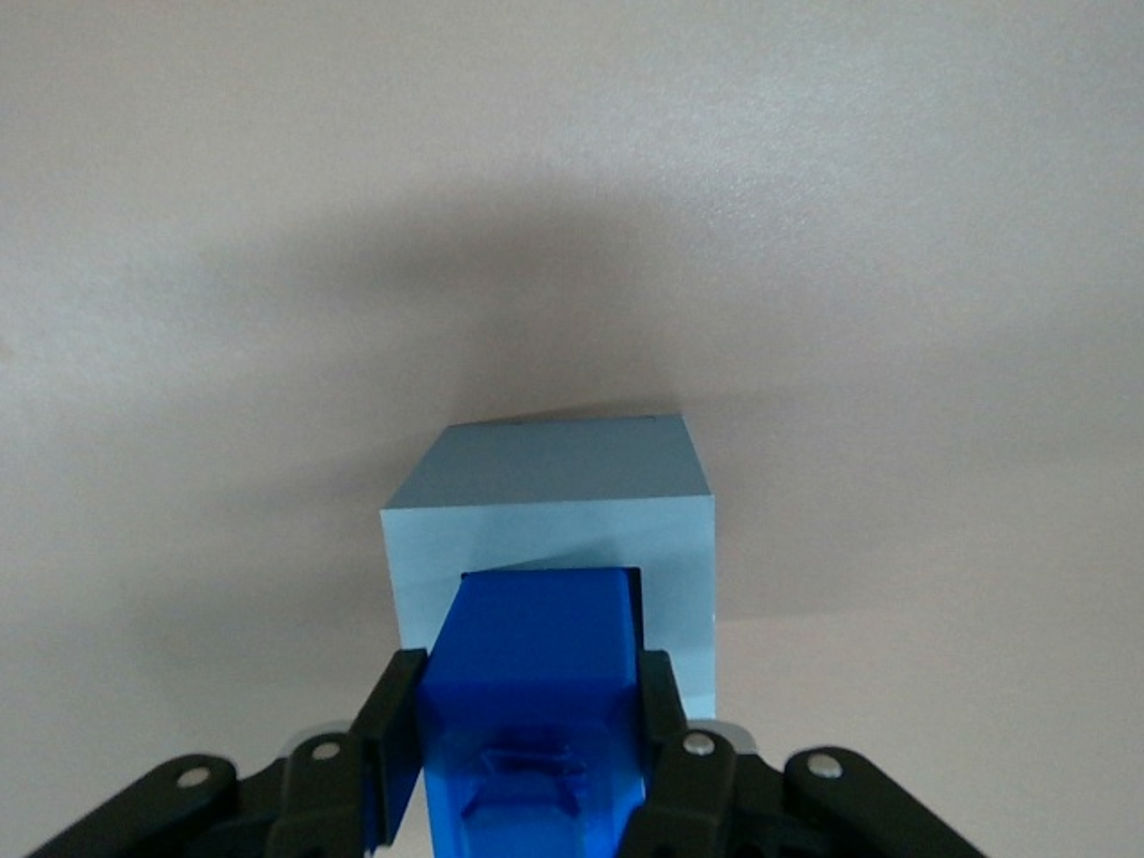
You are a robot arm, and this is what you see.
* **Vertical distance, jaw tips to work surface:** 4.6 inches
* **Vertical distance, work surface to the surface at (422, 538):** 3.1 inches
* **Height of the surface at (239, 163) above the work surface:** 0.0 inches
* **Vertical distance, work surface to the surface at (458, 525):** 3.1 inches
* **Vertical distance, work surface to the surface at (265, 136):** 0.0 inches
